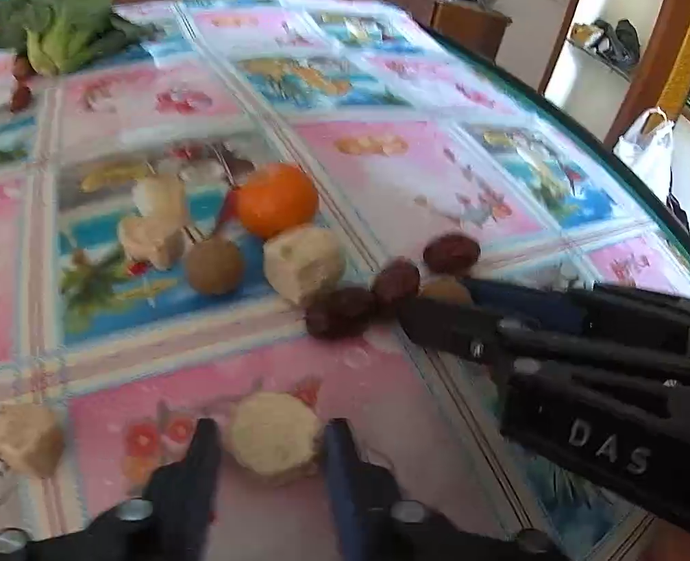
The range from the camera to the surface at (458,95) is 38.1 centimeters.
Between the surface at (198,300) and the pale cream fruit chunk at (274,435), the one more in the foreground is the pale cream fruit chunk at (274,435).
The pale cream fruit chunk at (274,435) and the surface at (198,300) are 6.8 centimeters apart.
